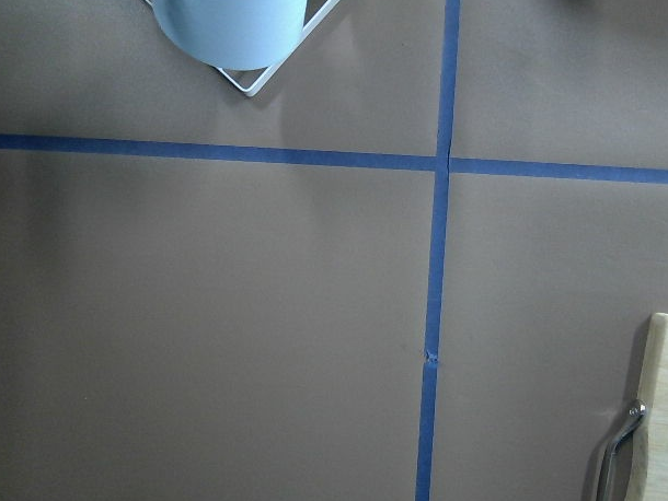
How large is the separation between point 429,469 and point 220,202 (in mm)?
235

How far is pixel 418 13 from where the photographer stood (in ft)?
1.114

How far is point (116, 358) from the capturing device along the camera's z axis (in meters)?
0.351

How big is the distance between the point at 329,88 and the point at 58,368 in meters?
0.266

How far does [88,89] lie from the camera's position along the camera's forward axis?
34.2 cm

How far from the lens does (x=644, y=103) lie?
342mm

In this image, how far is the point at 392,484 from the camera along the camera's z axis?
1.164 ft

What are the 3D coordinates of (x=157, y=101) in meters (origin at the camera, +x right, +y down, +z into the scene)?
(-0.118, -0.100, 0.343)

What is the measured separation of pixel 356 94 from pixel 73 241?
0.215 meters

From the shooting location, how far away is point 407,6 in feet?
1.113

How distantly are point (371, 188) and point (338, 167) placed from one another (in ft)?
0.086

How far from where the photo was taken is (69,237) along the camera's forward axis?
0.347m

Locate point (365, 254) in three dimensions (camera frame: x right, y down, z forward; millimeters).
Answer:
(21, 3, 347)

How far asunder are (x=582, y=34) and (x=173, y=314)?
33.5 centimetres

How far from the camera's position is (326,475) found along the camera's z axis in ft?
1.163

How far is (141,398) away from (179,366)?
34 millimetres

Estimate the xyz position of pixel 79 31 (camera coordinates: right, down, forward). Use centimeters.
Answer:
(-16.9, -14.6, 34.0)

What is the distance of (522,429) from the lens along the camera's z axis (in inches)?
13.89
